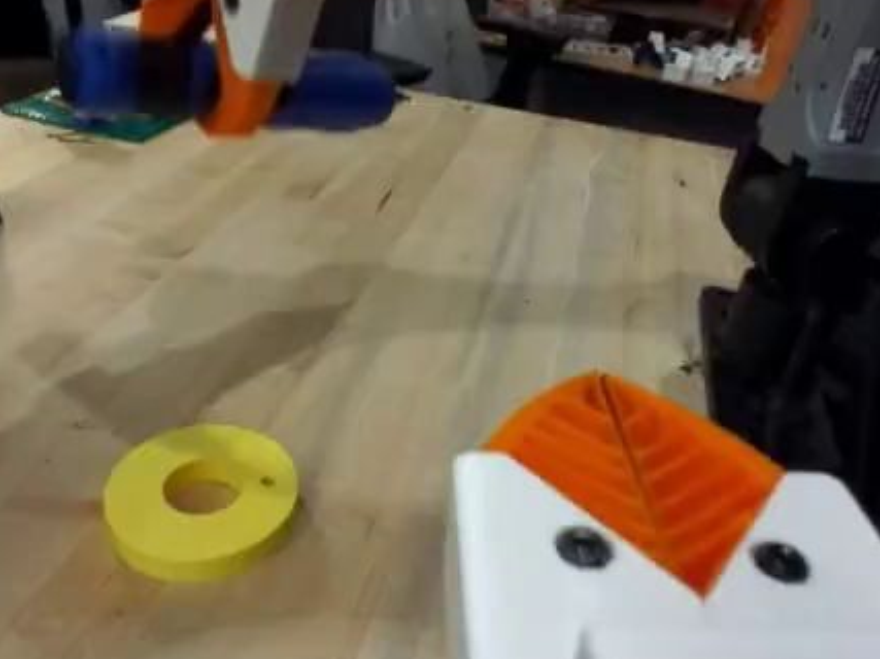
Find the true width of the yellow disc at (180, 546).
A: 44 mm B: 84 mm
B
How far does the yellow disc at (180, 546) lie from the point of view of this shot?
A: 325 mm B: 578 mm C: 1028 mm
A
